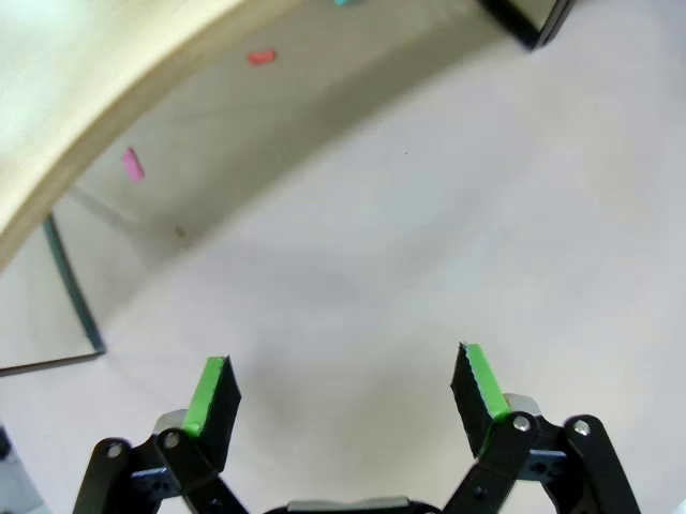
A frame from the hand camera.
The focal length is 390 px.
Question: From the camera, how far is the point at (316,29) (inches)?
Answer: I'd say 9.8 in.

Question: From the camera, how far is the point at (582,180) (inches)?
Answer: I'd say 8.7 in.

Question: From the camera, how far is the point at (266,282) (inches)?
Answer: I'd say 9.4 in.

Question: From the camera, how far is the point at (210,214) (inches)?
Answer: I'd say 9.7 in.

